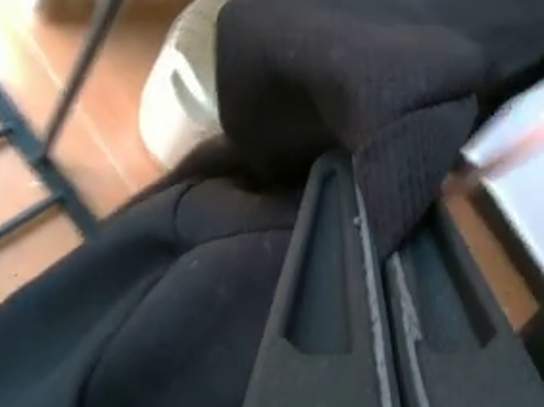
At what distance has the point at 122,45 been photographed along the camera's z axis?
1498 millimetres

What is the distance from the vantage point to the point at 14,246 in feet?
4.040

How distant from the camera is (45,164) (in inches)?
51.35

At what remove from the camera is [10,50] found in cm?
137.0
